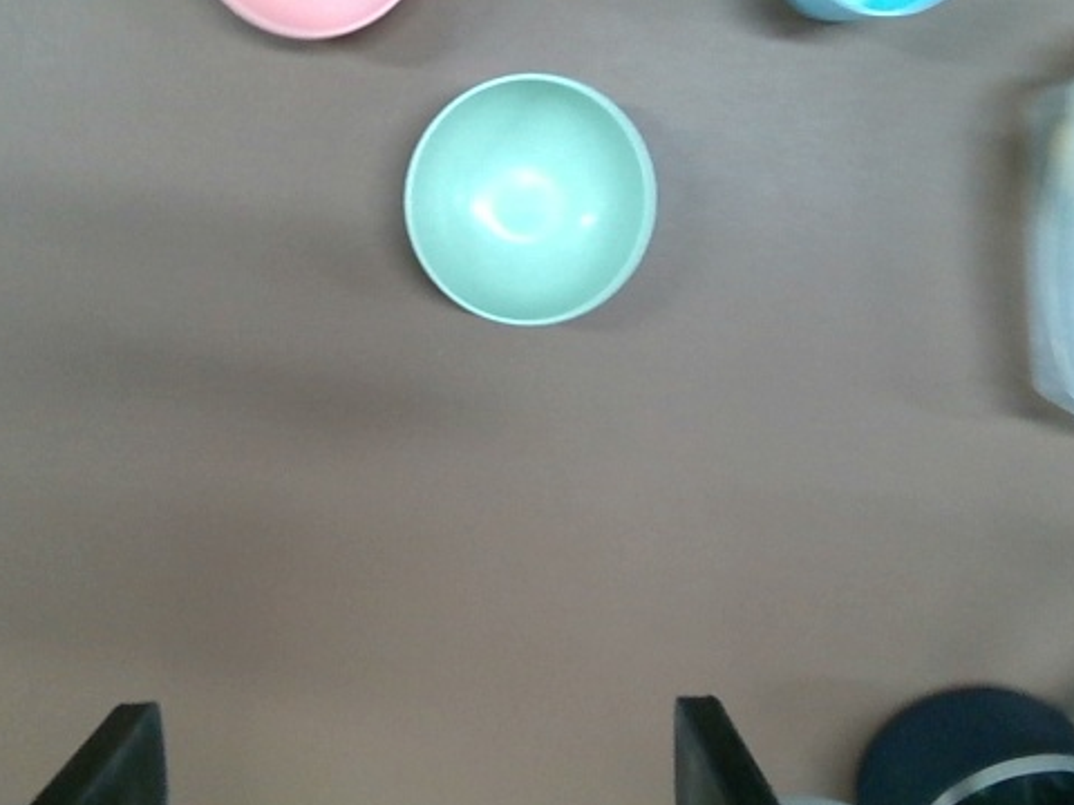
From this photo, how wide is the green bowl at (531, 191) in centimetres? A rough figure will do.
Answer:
14
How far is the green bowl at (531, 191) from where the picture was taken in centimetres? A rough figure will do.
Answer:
52
